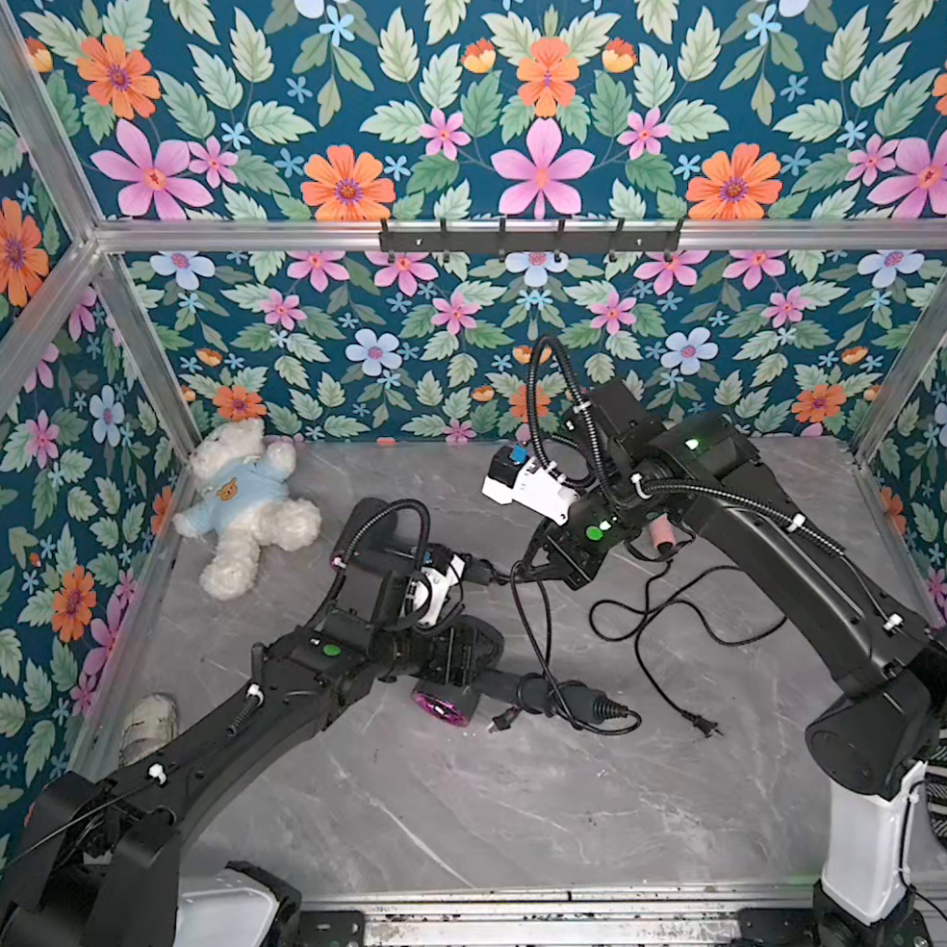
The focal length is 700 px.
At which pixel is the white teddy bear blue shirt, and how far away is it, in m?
(246, 500), 1.052 m
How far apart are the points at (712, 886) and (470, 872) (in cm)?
28.1
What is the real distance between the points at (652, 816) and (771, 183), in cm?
81.0
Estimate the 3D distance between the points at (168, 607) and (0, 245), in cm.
50.7
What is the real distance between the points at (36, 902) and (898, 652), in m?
0.57
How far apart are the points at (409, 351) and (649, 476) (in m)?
0.67
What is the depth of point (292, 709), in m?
0.55
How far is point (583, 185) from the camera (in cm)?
91.4
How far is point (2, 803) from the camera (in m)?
0.81
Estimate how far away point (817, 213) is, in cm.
94.5
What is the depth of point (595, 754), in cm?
89.0
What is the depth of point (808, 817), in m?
0.85
